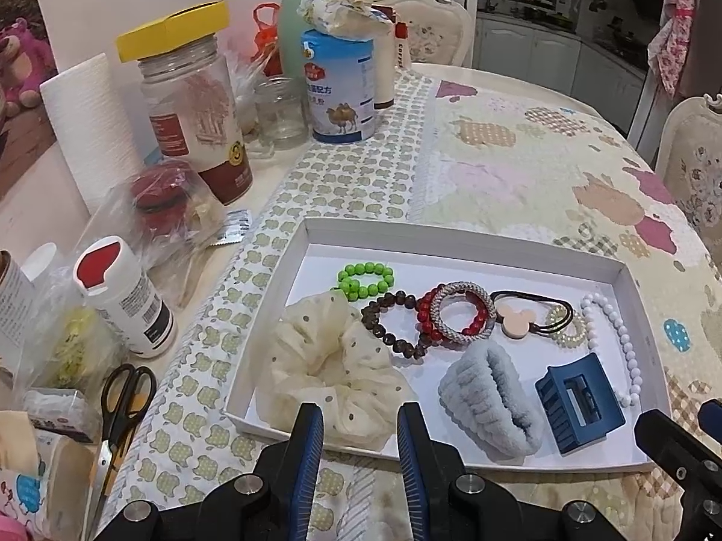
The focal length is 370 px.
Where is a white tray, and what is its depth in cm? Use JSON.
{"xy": [619, 290], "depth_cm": 31.4}
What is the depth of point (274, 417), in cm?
23.5
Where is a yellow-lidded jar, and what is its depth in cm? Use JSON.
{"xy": [193, 102], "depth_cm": 31.6}
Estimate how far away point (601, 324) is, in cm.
30.0
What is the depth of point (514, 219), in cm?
39.0
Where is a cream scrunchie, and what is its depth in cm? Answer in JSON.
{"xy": [329, 373], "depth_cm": 25.1}
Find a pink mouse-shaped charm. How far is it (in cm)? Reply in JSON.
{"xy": [518, 322], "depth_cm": 29.7}
